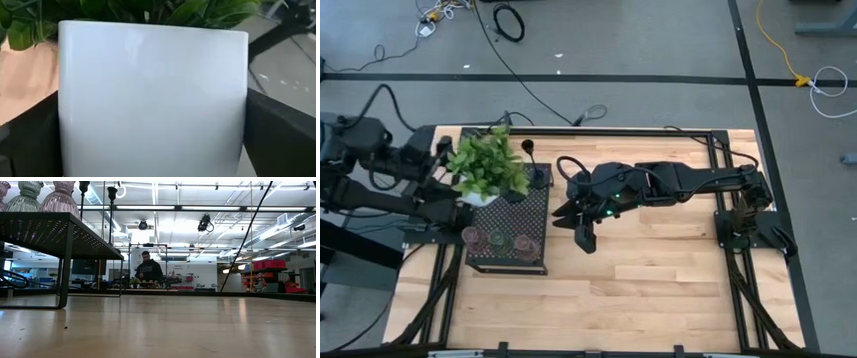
### Estimate the straight-line distance from the gripper tips to the white plant pot at <151, 112>. A rough figure will do.
3 cm.

